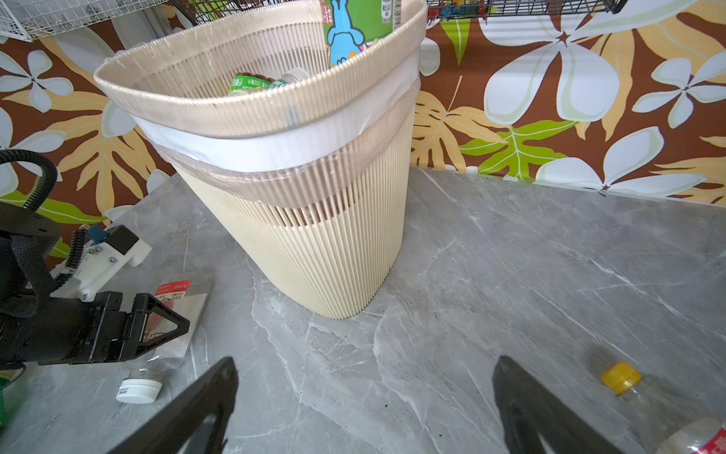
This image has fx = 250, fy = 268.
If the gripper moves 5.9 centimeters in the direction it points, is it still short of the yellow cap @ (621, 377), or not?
yes
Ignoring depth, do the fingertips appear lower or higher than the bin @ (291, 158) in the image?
lower
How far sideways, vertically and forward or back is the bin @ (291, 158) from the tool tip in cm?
left 4.5 centimeters / up 5.2 centimeters / forward 9.6 centimeters
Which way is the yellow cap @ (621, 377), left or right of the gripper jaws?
right
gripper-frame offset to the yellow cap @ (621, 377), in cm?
right 25.2 centimeters / down 14.6 centimeters / forward 10.0 centimeters
